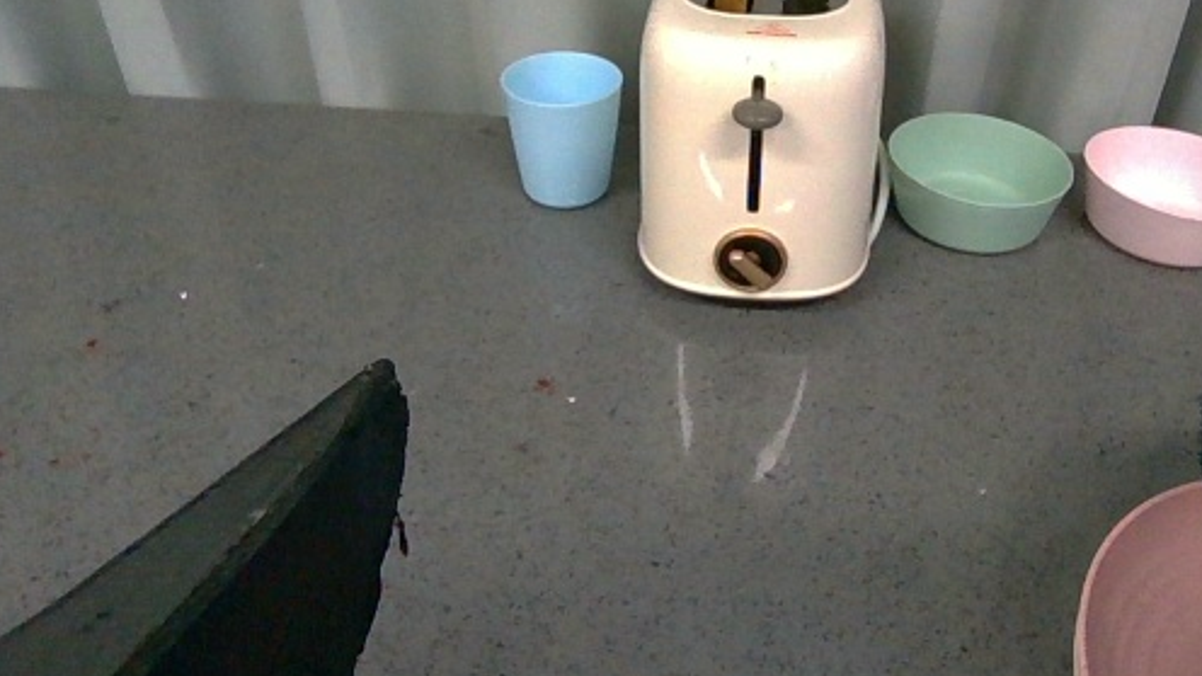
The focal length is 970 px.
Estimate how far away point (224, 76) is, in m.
0.780
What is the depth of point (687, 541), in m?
0.423
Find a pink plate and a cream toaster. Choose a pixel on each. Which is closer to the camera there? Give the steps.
Pink plate: at (1137, 597), depth ~ 35.9 cm
Cream toaster: at (759, 83), depth ~ 47.6 cm
Depths: 35.9 < 47.6
Closer to the camera: pink plate
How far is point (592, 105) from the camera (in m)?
0.603
